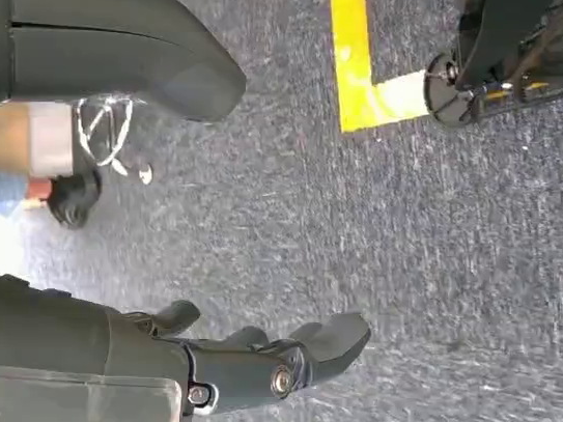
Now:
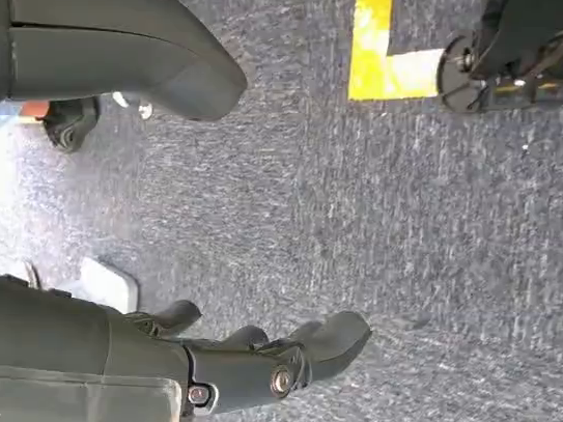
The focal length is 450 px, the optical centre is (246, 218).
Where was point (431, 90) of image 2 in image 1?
[422, 109]
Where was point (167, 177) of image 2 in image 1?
[174, 238]
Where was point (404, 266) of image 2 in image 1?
[427, 288]
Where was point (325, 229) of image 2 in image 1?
[338, 264]
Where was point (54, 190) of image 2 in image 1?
[63, 268]
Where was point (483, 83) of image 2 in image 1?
[471, 93]
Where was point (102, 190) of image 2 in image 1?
[111, 260]
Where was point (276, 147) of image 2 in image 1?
[277, 190]
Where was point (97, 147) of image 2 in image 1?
[102, 220]
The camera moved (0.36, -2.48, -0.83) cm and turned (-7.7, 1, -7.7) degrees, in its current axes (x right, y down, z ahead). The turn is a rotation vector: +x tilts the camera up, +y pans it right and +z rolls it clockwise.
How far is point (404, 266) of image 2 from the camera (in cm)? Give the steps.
In image 1: (427, 288)
Lens distortion: small
Corrected for the turn = (427, 288) rotated by (7.7, -1, 7.7) degrees = (409, 249)
Shift in y = 249 - 266 = -17 px
Pixels from centre = 249 - 218 = 31 px
Depth = (focal length * move down - pixels from centre * move ahead) / shift = (450 * (-2.48) - 31 * (-0.83)) / (-17) = (-1116 - (-25.73)) / (-17) = -1090.27 / (-17) = 64.1 cm
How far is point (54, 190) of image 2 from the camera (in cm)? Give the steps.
In image 1: (63, 268)
Lens distortion: small
Corrected for the turn = (63, 268) rotated by (7.7, -1, 7.7) degrees = (53, 182)
Shift in y = 182 - 190 = -8 px, too small to triangulate
Depth by eye ≈ 152.5 cm
